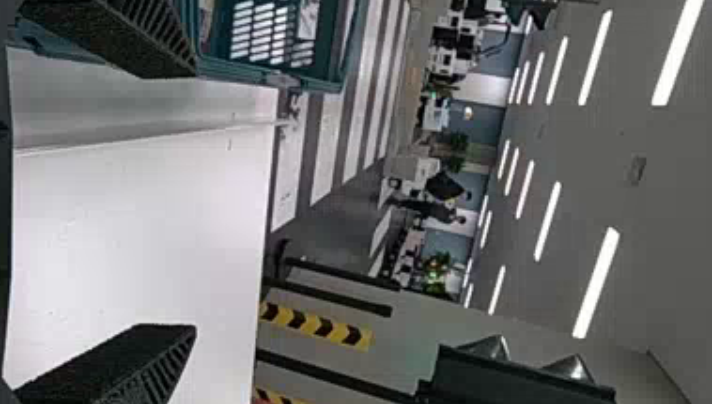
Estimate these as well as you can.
Query: How much distance separates the camera from the surface at (x=440, y=23) in meters? No need to be exact.
Result: 8.4
Query: Find the distance between the surface at (x=530, y=198) and the camera. Use meters. No need to be exact.
Result: 7.8
Query: What depth does the camera see the surface at (x=397, y=87) at in meters? No need to be exact.
Result: 6.2
Query: Estimate depth: the surface at (x=665, y=329). Use meters. No need to be exact.
Result: 2.8
Query: What is the distance between the surface at (x=665, y=72) and the surface at (x=579, y=237), measured point to point in meters? No need to be exact.
Result: 2.0
Query: I'm trying to tell which is farther from the camera, the surface at (x=461, y=252) or the surface at (x=665, y=72).
Result: surface at (x=461, y=252)
Query: Distance from the surface at (x=397, y=87) to the surface at (x=530, y=198) in meters? No need to be exact.
Result: 3.5
Query: What's the z-distance of the surface at (x=579, y=237) from the camera in meters? No need to be exact.
Result: 4.8
